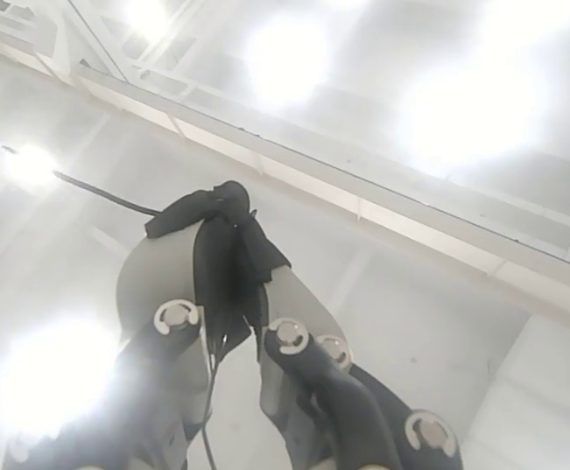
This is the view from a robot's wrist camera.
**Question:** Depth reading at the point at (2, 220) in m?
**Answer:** 4.26 metres

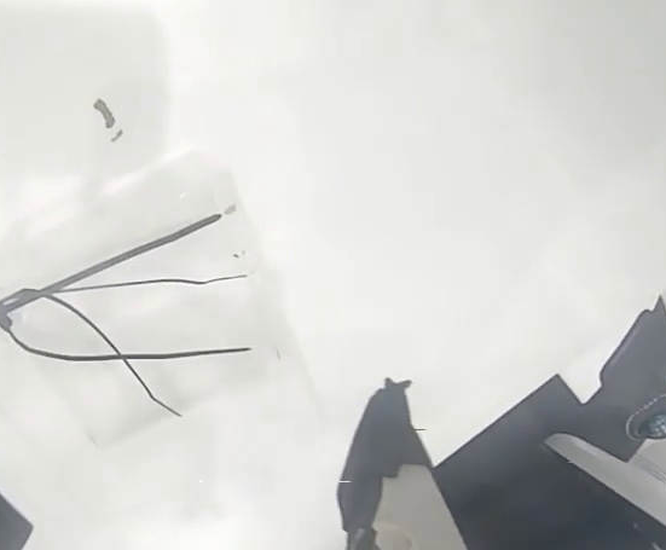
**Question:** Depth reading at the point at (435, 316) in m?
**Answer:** 0.24 metres

